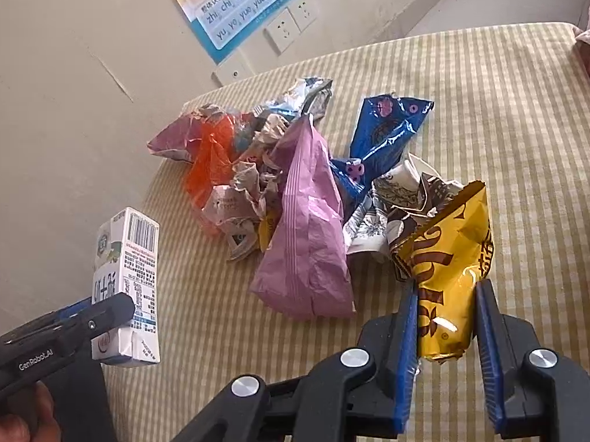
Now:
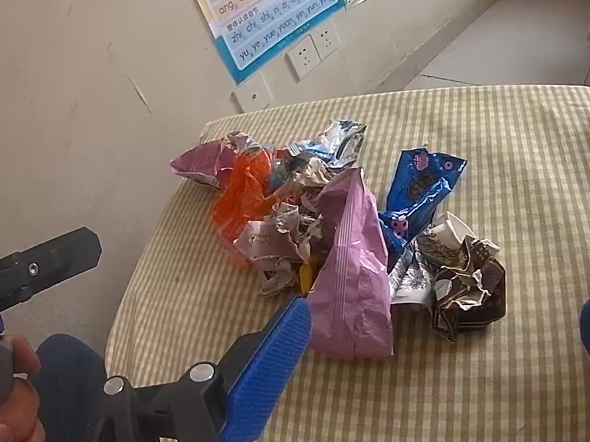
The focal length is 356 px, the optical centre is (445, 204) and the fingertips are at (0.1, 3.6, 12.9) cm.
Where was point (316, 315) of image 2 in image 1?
[273, 273]
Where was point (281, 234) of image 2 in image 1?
[239, 194]
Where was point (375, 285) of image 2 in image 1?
[326, 234]
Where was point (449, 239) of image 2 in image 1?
[407, 180]
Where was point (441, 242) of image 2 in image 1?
[399, 185]
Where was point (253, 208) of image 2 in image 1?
[221, 174]
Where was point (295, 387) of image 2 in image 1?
[263, 354]
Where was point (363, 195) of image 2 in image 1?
[312, 141]
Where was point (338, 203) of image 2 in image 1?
[291, 154]
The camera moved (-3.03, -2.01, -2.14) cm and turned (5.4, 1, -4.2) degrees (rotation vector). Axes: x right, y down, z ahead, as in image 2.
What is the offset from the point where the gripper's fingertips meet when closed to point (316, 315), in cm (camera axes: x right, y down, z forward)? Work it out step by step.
In image 1: (273, 273)
Lens distortion: too large to triangulate
Depth ≈ 21.9 cm
Right of the camera ≈ -8.6 cm
Down from the camera ≈ 7.4 cm
From the fingertips = (right, down, depth) − fingertips = (-8.6, 7.4, 21.9) − (0.1, 3.6, 12.9) = (-8.7, 3.8, 9.0) cm
If I closed now, would that point be between the fingertips? no
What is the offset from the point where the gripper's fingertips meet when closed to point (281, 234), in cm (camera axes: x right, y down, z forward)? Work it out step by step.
In image 1: (239, 194)
Lens distortion: too large to triangulate
Depth ≈ 26.7 cm
Right of the camera ≈ -13.4 cm
Down from the camera ≈ 2.4 cm
From the fingertips = (right, down, depth) − fingertips = (-13.4, 2.4, 26.7) − (0.1, 3.6, 12.9) = (-13.5, -1.2, 13.8) cm
If I closed now, would that point be between the fingertips? no
